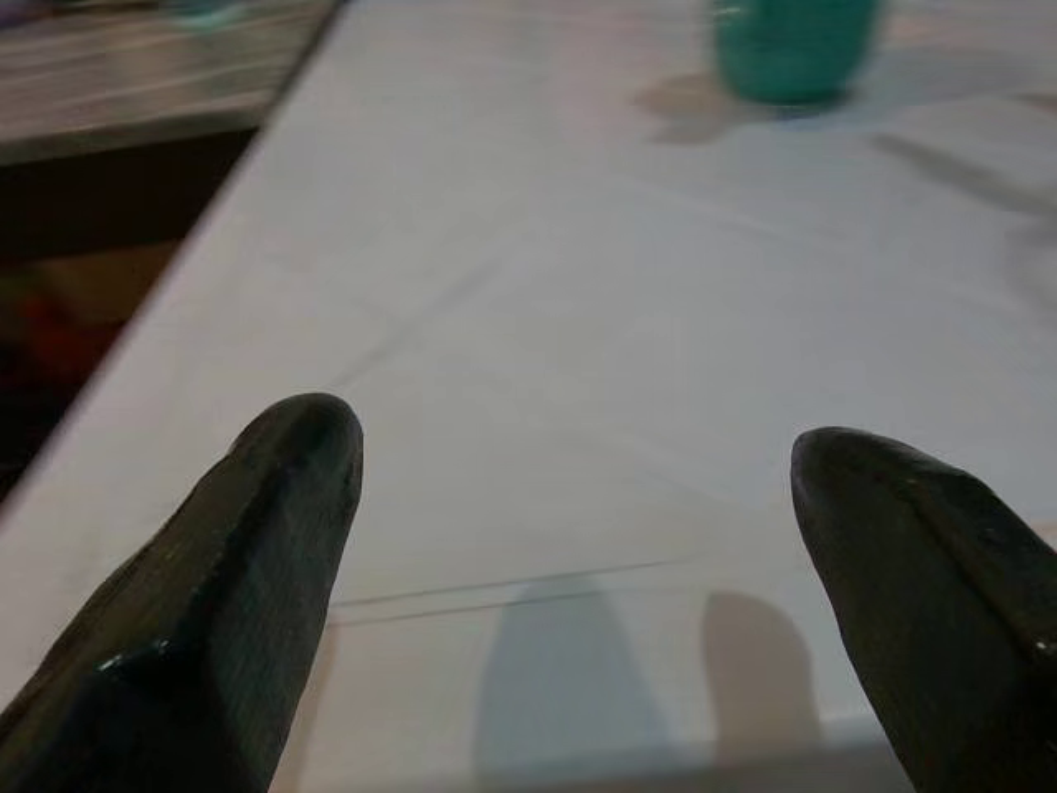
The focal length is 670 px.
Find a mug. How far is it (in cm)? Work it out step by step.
Pixel: (793, 47)
Opposite edges: (714, 54), (866, 54)
Size in the image = 866 − 714 = 152 px
True size ≈ 6.5 cm
Depth = focal length × true size / size in the image = 670 × 6.5 / 152 = 28.7 cm
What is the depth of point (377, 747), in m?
0.11
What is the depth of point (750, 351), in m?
0.17
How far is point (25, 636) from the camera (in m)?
0.13
